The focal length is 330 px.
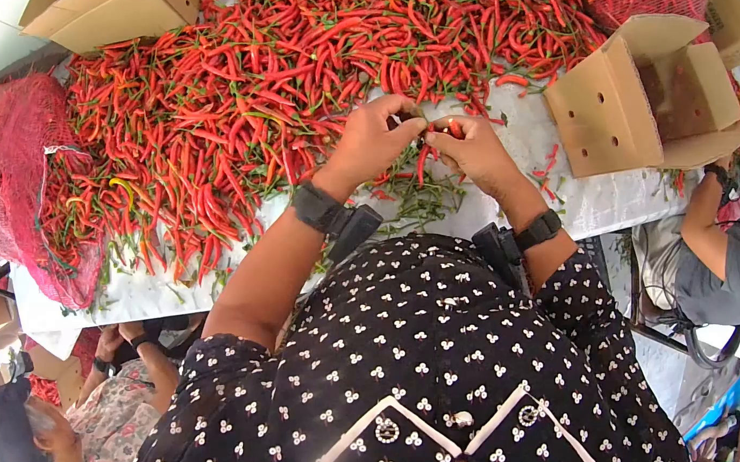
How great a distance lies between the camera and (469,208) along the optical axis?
0.463 metres

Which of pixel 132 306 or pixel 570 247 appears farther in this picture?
pixel 132 306

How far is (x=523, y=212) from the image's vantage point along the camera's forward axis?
32.9cm

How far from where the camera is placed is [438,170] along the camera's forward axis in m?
0.464

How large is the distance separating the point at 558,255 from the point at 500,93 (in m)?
0.295

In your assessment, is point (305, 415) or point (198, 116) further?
point (198, 116)

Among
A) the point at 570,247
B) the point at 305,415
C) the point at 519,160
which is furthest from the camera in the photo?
the point at 519,160

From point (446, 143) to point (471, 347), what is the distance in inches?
9.37

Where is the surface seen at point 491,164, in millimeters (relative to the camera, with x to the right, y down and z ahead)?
(133, -73, 341)

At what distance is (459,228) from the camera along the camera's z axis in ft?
1.527

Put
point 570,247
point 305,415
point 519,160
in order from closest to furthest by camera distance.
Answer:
point 305,415
point 570,247
point 519,160

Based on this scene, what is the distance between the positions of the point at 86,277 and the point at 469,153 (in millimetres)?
711

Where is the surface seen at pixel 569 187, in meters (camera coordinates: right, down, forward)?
(0.328, -0.075, 0.470)

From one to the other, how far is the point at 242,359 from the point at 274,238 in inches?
5.32

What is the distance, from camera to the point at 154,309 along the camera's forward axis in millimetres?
478

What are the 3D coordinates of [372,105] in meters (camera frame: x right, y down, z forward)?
(0.004, -0.132, 0.331)

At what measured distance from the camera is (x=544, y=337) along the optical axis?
0.656 feet

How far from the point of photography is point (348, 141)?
335 millimetres

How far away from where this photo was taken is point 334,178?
330mm

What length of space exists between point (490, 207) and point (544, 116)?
0.642 feet

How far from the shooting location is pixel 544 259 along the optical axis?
31.5 centimetres

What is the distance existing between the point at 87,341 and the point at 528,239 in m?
1.279

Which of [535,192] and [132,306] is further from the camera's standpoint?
[132,306]
